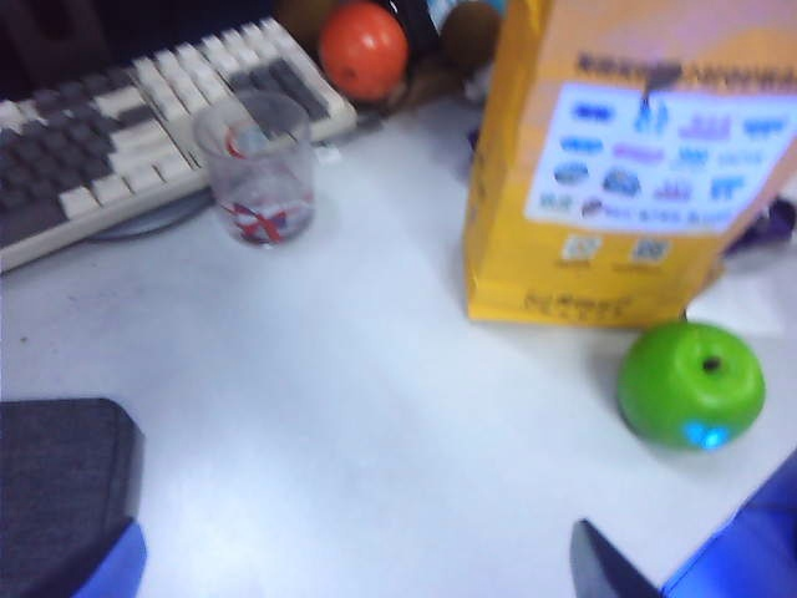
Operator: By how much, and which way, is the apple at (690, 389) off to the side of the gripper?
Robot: Right 6.5 inches.
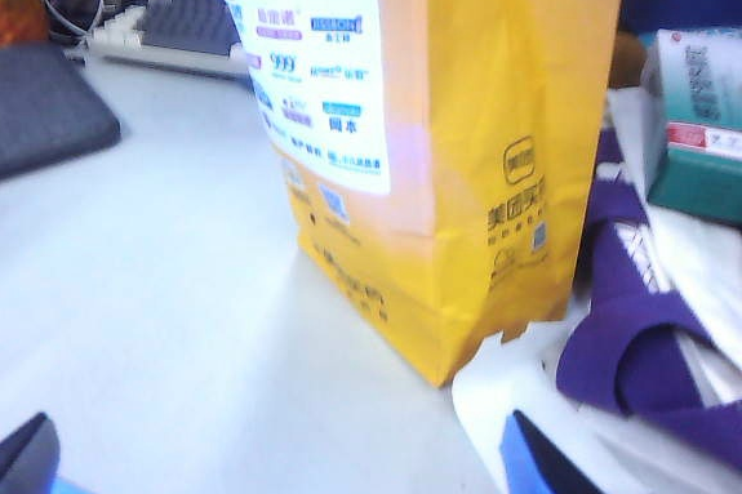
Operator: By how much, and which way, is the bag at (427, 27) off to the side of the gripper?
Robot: Right 1.5 inches.
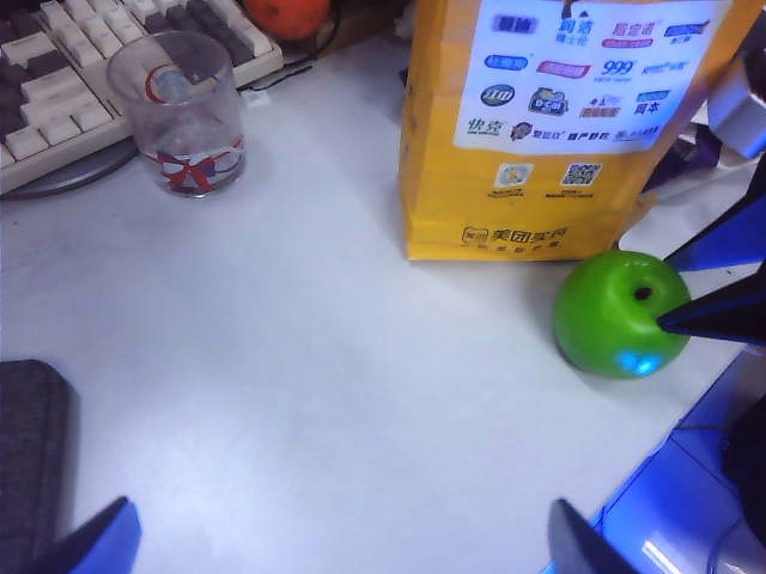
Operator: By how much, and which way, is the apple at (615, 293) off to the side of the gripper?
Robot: Right 5.4 inches.
